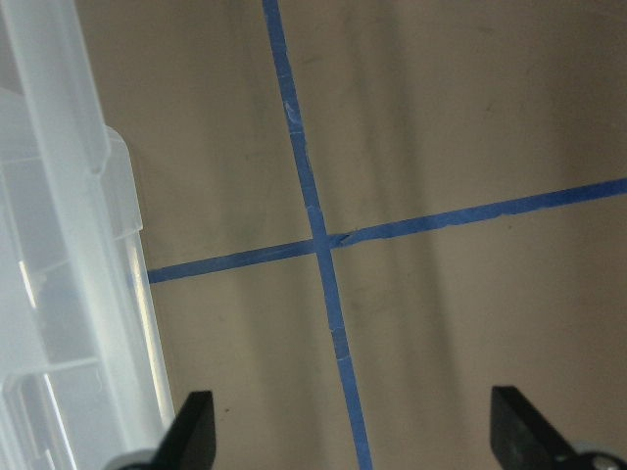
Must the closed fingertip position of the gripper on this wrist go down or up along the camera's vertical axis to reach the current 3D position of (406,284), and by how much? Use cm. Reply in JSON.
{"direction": "up", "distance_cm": 2.4}

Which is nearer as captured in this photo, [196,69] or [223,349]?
[196,69]

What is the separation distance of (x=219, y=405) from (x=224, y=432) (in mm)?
21

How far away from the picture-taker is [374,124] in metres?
0.298

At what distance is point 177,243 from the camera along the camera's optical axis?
12.55 inches

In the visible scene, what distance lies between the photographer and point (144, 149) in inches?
12.20

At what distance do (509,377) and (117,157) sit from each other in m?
0.310

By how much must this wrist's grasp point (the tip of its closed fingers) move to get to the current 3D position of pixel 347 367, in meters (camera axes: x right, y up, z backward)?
(0.011, -0.037, -0.165)

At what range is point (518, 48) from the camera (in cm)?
28.6

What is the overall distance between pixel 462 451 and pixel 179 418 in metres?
0.272

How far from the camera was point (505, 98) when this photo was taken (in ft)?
0.954

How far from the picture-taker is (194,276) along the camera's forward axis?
322 millimetres

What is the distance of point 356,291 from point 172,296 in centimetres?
13.0

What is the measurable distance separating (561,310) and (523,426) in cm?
22.0

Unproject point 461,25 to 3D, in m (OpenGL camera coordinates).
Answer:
(0.092, 0.131, -0.286)

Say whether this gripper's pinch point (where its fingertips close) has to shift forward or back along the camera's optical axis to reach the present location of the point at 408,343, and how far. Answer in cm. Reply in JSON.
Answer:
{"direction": "forward", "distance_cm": 16.0}

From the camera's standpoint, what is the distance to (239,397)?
0.334m

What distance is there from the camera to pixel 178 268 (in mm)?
321

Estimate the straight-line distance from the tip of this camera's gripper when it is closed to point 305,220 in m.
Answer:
0.166

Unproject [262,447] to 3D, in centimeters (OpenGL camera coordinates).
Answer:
(-4.0, -15.9, -34.0)

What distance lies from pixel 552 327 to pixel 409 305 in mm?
99

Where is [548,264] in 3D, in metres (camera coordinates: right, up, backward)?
(0.156, -0.020, -0.306)

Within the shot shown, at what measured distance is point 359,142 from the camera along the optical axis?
30.1cm

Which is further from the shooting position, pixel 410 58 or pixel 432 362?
pixel 432 362

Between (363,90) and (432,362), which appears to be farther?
(432,362)
